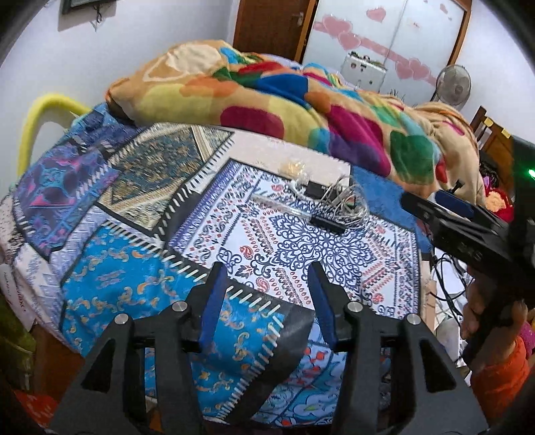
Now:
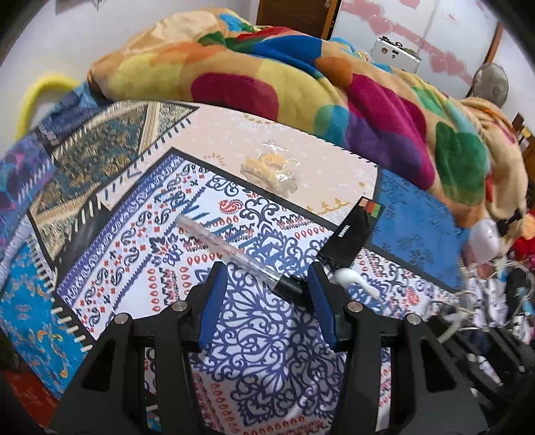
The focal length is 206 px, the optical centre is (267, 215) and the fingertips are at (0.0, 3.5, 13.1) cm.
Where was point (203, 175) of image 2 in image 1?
[256, 172]
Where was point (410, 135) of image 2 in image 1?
[371, 143]
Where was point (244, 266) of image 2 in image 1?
[293, 213]
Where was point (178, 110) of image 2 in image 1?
[219, 133]
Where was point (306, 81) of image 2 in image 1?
[300, 111]
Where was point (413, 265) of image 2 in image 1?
[378, 214]
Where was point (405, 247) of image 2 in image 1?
[371, 205]
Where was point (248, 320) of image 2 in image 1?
[301, 237]
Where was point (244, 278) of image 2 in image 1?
[294, 219]
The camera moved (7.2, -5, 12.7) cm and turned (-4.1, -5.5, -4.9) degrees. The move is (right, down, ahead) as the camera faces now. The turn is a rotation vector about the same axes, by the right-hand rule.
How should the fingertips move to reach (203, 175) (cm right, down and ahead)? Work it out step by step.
Same point in image 1: (256, 172)
Lens distortion: small
Corrected for the turn = (256, 172) rotated by (4.1, 5.5, 4.9) degrees = (280, 156)
Shift in x = 280 - 203 = 77 px
Pixels from centre = 280 - 267 = 13 px
Depth = (focal length * move right - pixels from centre * move ahead) / shift = (206 * 7.2 - 13 * 12.7) / 77 = (1483.2 - 165.1) / 77 = 1318.1 / 77 = 17.1 cm
Right of the camera: about -5.7 cm
Down from the camera: about -3.5 cm
From the fingertips = (right, down, depth) - fingertips = (-5.7, -3.5, 17.1) - (0.0, 3.5, 13.1) = (-5.7, -7.0, 4.0) cm
Is that point where the fingertips would close? no
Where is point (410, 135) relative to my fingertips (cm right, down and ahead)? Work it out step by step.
Same point in image 1: (371, 143)
Lens distortion: too large to triangulate
Estimated depth: about 21.6 cm
Right of the camera: about 19.5 cm
Down from the camera: about -11.0 cm
From the fingertips = (right, down, depth) - fingertips = (19.5, -11.0, 21.6) - (0.0, 3.5, 13.1) = (19.5, -14.5, 8.5) cm
Is that point where the fingertips would close? no
